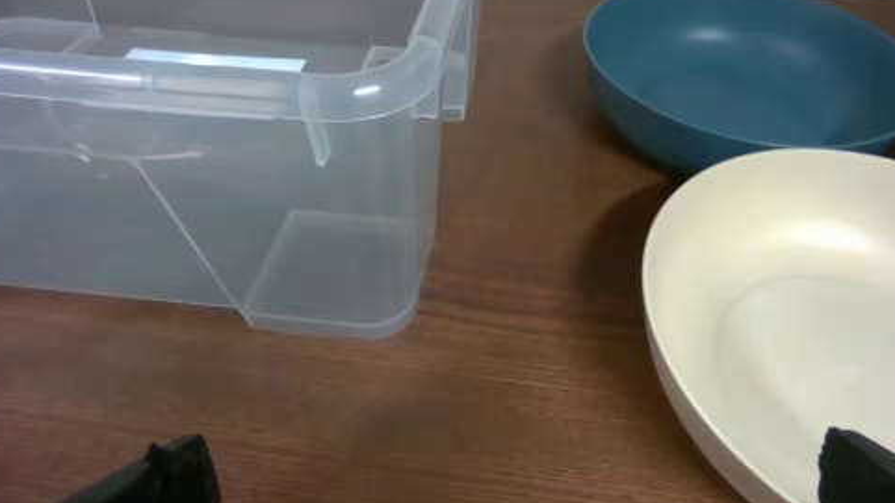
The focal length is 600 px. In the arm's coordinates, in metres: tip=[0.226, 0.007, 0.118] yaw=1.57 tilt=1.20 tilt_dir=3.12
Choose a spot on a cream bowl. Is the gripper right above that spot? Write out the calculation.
Cream bowl: pixel (845, 344)
Where the gripper would land: below the picture
Error right in the picture: about 0.163 m
Error up in the picture: about 0.121 m
Picture right, in the arm's axes = (cos(yaw), sin(yaw)) = (cos(1.57), sin(1.57)) = (0.001, 1.000)
Picture up, in the arm's axes = (-sin(yaw), cos(yaw)) = (-1.000, 0.001)
Move = error right * picture right + error up * picture up = 0.163 * (0.001, 1.000) + 0.121 * (-1.000, 0.001) = (-0.121, 0.163) m
Target = tip + move = (0.226, 0.007) + (-0.121, 0.163) = (0.105, 0.170) m
Length of the move = sqrt((-0.121)^2 + 0.163^2) = 0.203 m
Lined up (within 0.02 m)? 0.203 >= 0.02, so no
